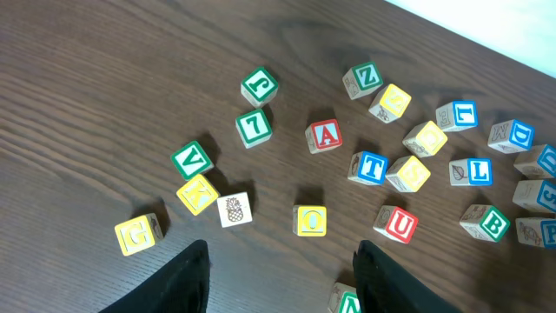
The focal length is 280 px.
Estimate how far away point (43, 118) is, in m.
0.295
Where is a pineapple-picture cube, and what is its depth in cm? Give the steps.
Position in the image: (234, 208)
Endpoints: (219, 212), (249, 206)
Apparent size = sqrt((249 - 219)**2 + (212 - 206)**2) = 31 px
True size ~ 3.0 cm
Depth = focal length * true size / apparent size = 280 * 3.0 / 31 = 27.1 cm
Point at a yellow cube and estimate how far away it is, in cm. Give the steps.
Position in the image: (426, 139)
Endpoints: (413, 128), (437, 151)
Apparent size = sqrt((437 - 413)**2 + (151 - 128)**2) = 33 px
True size ~ 3.7 cm
Depth = focal length * true size / apparent size = 280 * 3.7 / 33 = 31.4 cm
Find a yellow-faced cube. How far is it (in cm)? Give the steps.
Position in the image: (197, 194)
Endpoints: (185, 204), (210, 183)
Apparent size = sqrt((210 - 185)**2 + (204 - 183)**2) = 33 px
True size ~ 3.1 cm
Depth = focal length * true size / apparent size = 280 * 3.1 / 33 = 26.3 cm
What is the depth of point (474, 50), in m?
0.377
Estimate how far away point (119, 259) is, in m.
0.287
